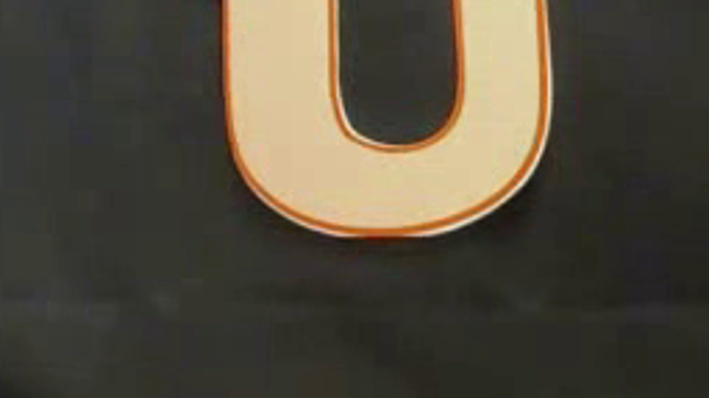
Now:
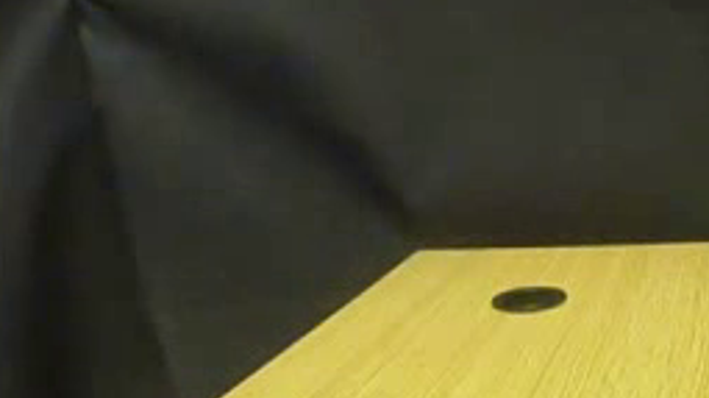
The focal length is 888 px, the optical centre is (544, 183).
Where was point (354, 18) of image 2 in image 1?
[143, 397]
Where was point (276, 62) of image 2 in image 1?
out of view
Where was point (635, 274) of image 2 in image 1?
out of view
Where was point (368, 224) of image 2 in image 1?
out of view
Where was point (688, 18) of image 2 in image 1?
out of view
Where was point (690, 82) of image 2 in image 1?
out of view
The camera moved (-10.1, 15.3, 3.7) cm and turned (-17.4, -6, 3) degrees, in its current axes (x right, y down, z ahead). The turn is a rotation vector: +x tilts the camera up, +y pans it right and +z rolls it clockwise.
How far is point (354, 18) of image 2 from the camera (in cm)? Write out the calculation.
Same point in image 1: (143, 397)
Lens distortion: too large to triangulate
Depth: about 68.7 cm
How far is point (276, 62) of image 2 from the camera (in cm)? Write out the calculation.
Same point in image 1: out of view, so can't triangulate
Depth: about 69.4 cm
